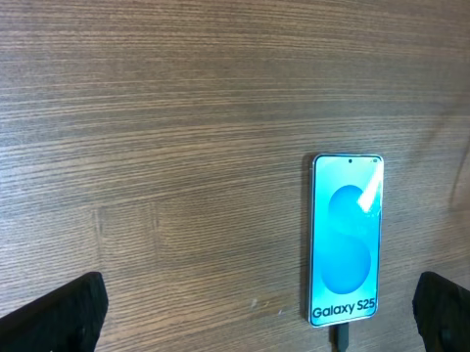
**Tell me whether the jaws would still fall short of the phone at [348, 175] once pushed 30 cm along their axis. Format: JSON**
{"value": false}

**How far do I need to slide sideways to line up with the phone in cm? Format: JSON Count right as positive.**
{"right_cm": 7.2}

